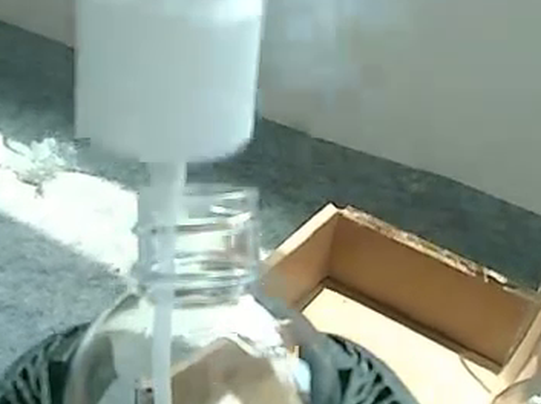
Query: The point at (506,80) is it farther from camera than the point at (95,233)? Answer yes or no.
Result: yes
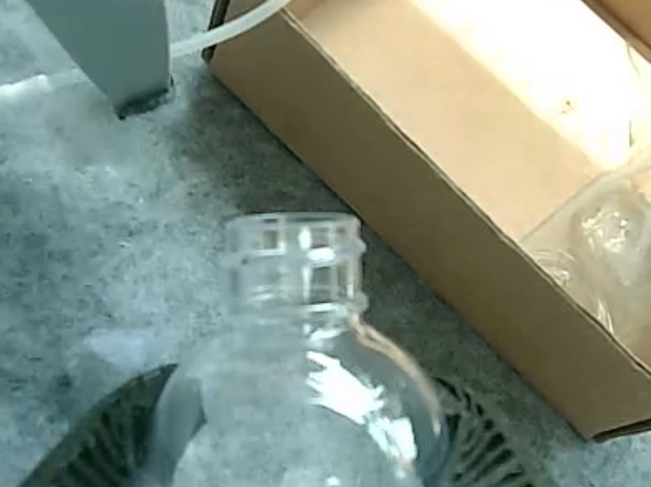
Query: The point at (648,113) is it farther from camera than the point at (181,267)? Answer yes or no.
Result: yes
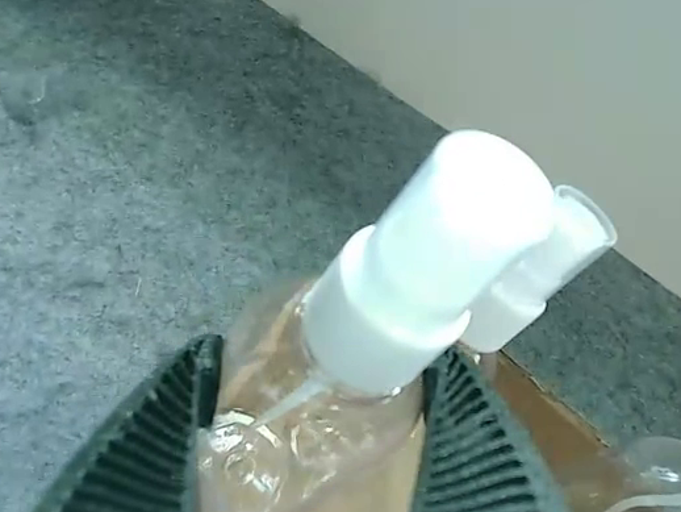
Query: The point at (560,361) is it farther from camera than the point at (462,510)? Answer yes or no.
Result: yes
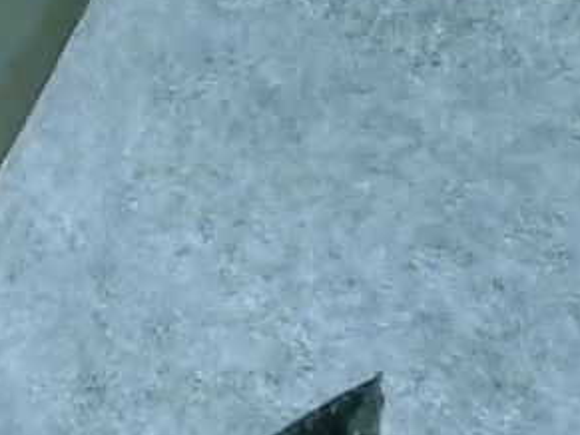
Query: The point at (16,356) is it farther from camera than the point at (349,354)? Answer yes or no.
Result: yes
